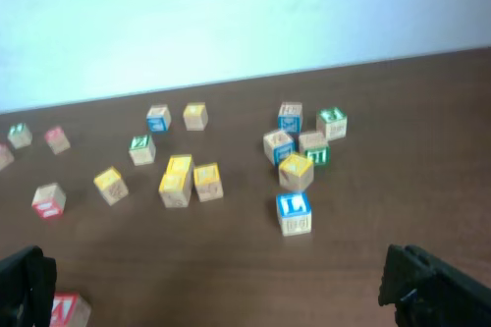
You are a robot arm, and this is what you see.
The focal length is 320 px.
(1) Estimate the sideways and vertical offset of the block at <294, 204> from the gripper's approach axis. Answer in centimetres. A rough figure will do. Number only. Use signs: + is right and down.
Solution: (+9, +12)
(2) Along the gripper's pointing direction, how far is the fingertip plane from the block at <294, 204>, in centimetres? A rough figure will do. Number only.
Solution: 21
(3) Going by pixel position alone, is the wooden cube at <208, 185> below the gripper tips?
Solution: no
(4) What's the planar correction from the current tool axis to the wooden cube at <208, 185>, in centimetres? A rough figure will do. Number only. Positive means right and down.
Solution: (+1, +13)
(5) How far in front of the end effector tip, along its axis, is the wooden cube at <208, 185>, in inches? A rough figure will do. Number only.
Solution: 11
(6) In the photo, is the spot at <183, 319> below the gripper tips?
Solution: yes
